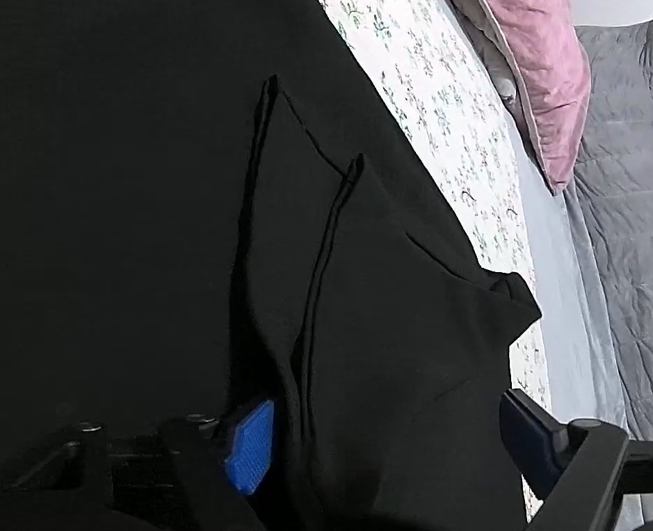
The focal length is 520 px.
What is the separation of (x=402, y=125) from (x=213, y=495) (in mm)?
308

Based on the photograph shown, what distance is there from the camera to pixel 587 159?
129.5cm

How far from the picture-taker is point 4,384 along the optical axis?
0.303ft

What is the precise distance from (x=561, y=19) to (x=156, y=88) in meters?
0.90

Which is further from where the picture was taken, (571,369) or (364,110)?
(571,369)

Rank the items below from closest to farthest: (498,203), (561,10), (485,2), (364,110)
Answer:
(364,110) < (498,203) < (485,2) < (561,10)

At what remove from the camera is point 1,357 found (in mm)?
94

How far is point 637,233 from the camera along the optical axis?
44.42 inches

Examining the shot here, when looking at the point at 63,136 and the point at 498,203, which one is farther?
the point at 498,203

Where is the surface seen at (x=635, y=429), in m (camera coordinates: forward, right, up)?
(0.924, 0.652, -0.352)

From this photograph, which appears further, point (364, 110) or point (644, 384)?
point (644, 384)

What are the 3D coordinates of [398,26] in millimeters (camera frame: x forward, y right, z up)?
(417, 58, 210)

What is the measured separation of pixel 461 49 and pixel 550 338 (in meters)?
0.43

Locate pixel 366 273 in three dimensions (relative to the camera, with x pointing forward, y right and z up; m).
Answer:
(0.228, 0.018, -0.003)

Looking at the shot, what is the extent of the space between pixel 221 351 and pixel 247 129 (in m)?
0.09

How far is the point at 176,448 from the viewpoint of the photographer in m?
0.09

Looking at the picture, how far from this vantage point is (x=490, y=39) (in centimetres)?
77.1

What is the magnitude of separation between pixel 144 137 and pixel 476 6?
0.74 metres

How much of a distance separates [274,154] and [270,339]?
0.240 feet

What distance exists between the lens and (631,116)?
4.275 feet

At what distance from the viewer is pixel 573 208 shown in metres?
1.22

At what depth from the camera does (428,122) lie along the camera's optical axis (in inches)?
16.09

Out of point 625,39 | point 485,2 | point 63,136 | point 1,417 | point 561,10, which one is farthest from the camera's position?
point 625,39
